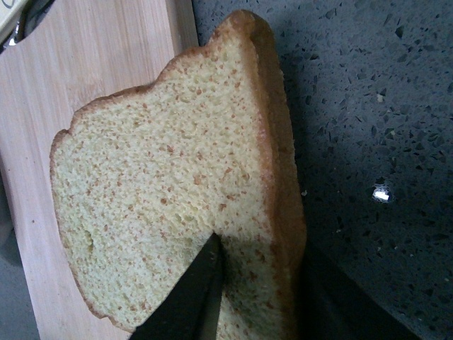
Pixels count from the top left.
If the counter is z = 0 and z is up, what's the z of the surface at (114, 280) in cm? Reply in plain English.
It's 3.3cm up.
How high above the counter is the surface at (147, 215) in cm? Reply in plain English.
Its height is 3.3cm.
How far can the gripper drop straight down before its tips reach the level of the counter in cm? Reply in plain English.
The drop is 2.1cm.
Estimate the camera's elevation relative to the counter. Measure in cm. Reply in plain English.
It's 10.4cm up.
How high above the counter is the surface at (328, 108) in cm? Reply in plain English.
It's 0.0cm up.
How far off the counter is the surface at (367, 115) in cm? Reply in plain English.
Its height is 0.0cm.
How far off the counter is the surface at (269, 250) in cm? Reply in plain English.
Its height is 3.5cm.
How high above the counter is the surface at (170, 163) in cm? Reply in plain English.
It's 3.2cm up.
